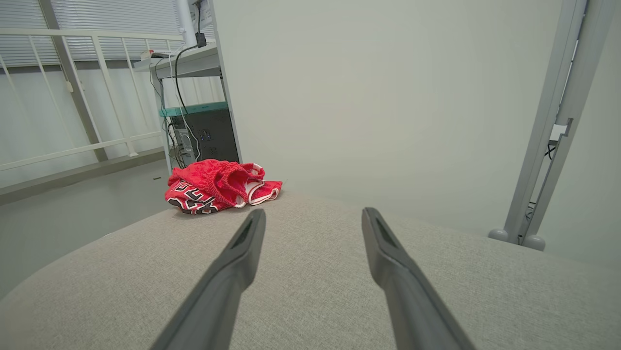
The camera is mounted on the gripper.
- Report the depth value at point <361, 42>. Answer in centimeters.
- Estimated at 60.7 centimeters.
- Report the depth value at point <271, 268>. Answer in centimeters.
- Estimated at 29.0 centimeters.
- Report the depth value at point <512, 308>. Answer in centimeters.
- Estimated at 21.8 centimeters.
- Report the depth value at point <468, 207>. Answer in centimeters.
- Estimated at 57.7 centimeters.
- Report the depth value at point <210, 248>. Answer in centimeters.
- Estimated at 34.3 centimeters.
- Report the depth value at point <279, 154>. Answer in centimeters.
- Estimated at 92.7 centimeters.
